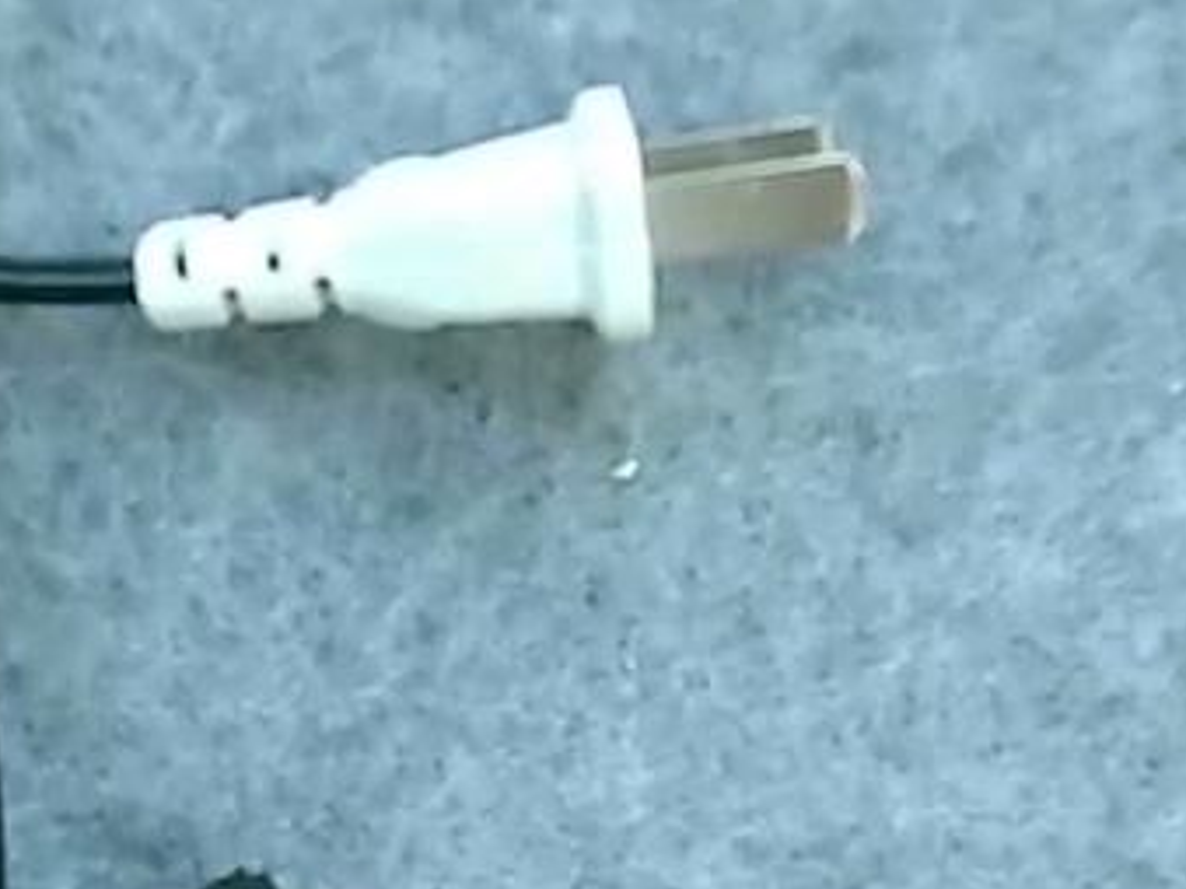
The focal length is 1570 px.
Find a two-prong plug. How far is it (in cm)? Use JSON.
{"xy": [498, 229], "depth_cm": 11.7}
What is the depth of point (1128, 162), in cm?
13.6
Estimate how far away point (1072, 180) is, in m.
0.136
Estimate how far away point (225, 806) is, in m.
0.142
